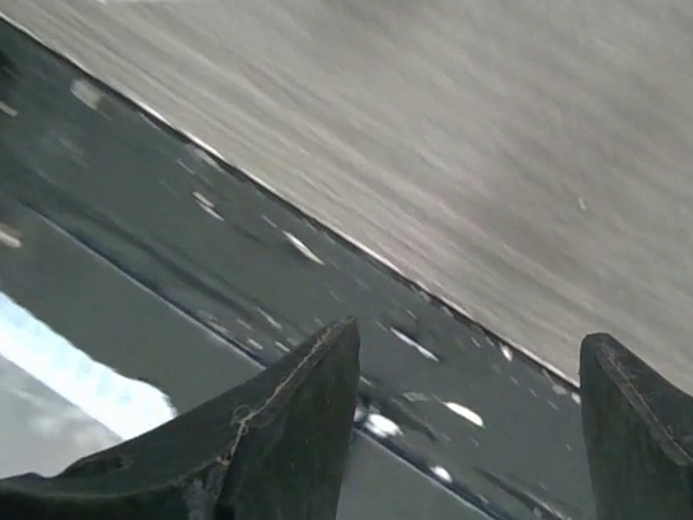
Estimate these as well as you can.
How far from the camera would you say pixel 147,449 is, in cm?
8.7

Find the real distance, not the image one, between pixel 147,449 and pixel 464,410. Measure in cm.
19.2

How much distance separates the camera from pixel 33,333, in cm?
32.8

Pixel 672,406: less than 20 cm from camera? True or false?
True

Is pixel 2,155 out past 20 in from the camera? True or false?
False

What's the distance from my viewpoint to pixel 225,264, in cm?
29.2

